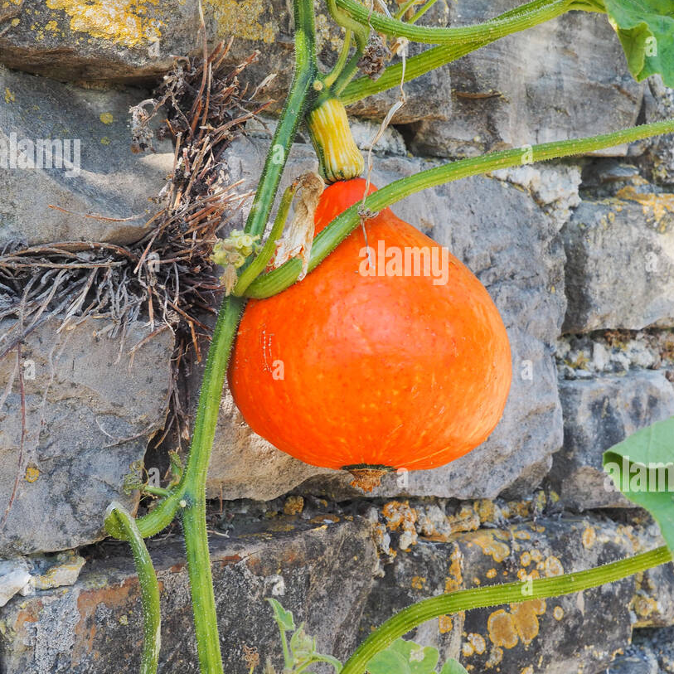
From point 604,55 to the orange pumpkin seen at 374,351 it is 0.481 m.
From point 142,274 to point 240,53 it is 0.175 m.
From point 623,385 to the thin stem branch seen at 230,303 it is 0.474 m.
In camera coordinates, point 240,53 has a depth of 0.947 m.
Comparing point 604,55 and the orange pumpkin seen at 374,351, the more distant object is point 604,55.
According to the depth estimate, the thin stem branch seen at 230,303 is 0.836 m from the camera.
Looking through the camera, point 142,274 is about 0.873 m away.
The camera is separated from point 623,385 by 1.206 m.
